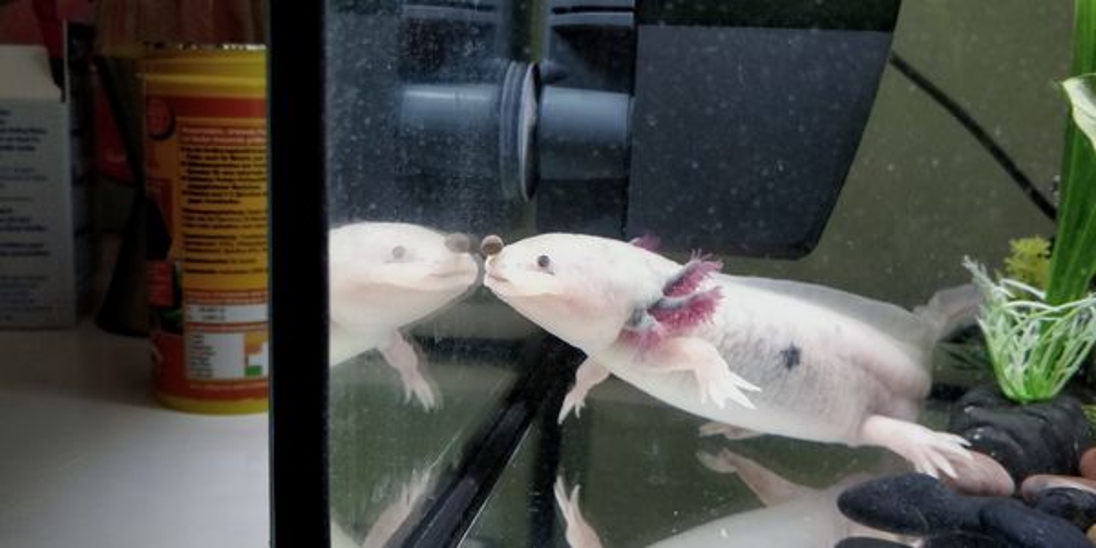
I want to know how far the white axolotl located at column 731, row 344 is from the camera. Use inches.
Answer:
17.1 inches
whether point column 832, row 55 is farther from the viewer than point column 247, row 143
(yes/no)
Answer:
yes
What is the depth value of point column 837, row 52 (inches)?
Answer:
20.0 inches
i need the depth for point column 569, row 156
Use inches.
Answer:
19.0 inches
